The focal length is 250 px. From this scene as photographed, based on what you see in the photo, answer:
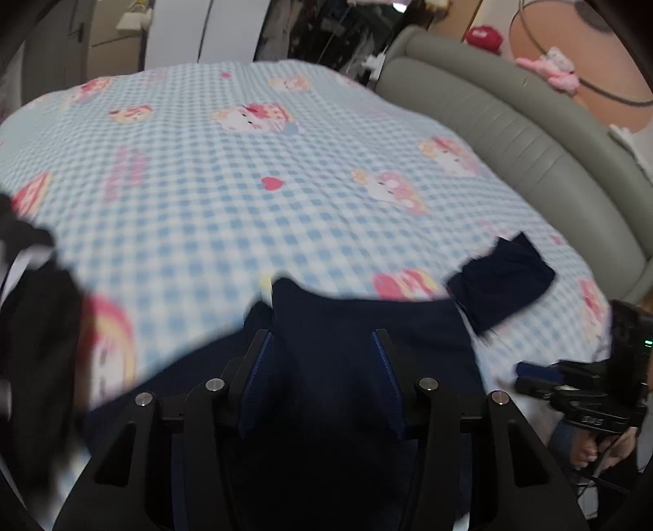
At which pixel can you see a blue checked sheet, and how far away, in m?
(245, 184), 0.340 m

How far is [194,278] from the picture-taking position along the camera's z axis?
0.224 metres

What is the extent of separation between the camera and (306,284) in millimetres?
261

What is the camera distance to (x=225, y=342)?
0.192 metres

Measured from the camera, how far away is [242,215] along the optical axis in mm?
298

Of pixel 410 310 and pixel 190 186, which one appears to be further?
pixel 190 186

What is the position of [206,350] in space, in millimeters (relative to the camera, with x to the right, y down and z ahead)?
(-93, 64, 183)

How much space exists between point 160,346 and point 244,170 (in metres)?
0.292

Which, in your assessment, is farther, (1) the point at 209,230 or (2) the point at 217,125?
(2) the point at 217,125

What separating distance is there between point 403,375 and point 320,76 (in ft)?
3.351

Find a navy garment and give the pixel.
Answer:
(367,347)

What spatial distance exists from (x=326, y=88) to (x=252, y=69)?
0.291m

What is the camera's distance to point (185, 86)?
509mm

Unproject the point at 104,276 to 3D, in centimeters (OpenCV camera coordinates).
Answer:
(-22.2, 0.5, 18.7)

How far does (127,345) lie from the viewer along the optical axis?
16.1 centimetres

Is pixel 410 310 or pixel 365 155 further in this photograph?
pixel 365 155

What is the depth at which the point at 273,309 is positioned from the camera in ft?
0.711

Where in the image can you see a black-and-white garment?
(37, 306)

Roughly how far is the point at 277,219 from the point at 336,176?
0.180 meters

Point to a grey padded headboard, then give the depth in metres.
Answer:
(510, 135), 0.587 metres

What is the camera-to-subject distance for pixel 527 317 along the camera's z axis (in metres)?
0.308
